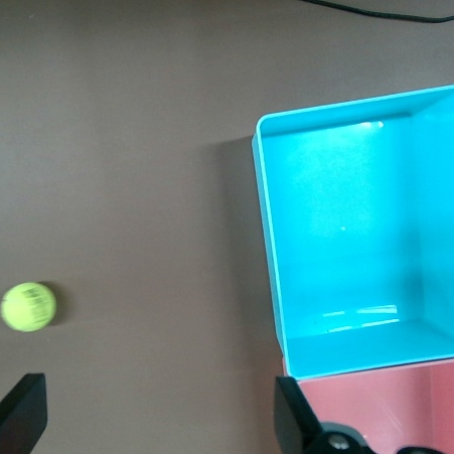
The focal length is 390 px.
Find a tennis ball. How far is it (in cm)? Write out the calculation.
Pixel: (29, 302)
Opposite edges: (23, 283), (32, 330)
Apparent size = sqrt((32 - 23)^2 + (330 - 283)^2) = 48 px
Actual size: about 6.6 cm
Depth = focal length * actual size / apparent size = 390 * 6.6 / 48 = 53.6 cm
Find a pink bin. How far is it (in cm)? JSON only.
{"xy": [430, 405], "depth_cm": 58.4}
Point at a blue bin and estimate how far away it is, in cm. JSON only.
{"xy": [366, 190], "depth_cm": 53.9}
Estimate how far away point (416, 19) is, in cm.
50.6
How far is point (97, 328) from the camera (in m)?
0.57
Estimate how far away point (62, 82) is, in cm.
52.2
